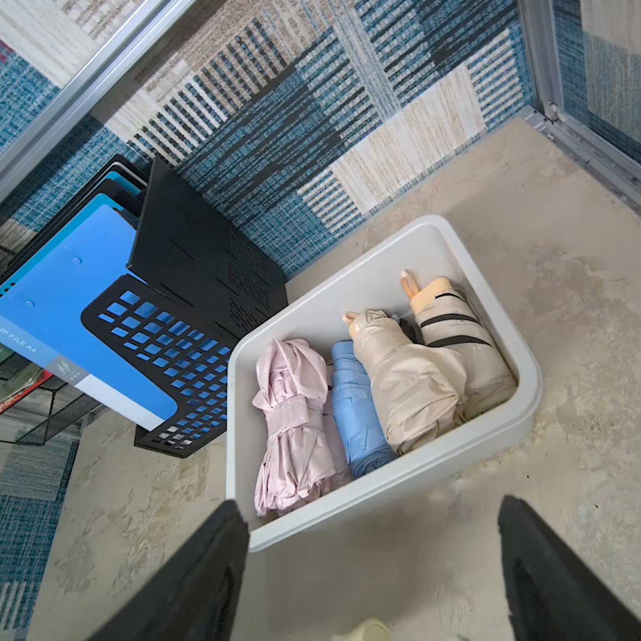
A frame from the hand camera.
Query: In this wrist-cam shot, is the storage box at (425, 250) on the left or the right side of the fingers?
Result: right
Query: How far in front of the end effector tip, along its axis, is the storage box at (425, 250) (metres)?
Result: about 0.323 meters
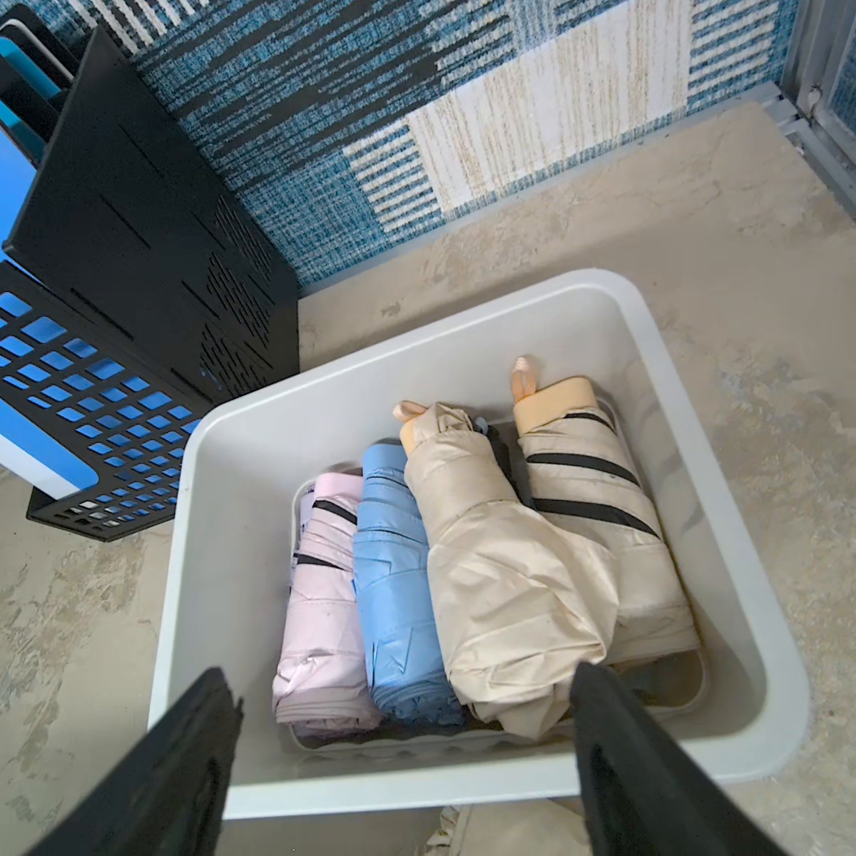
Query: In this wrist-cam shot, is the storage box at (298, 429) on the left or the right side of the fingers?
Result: left
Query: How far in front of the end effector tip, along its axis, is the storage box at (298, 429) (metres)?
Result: about 0.243 meters
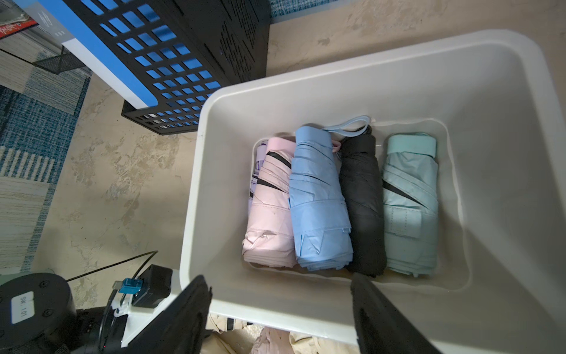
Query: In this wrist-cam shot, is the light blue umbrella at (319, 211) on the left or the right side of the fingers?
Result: right
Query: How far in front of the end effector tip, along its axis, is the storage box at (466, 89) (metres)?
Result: about 0.145 meters
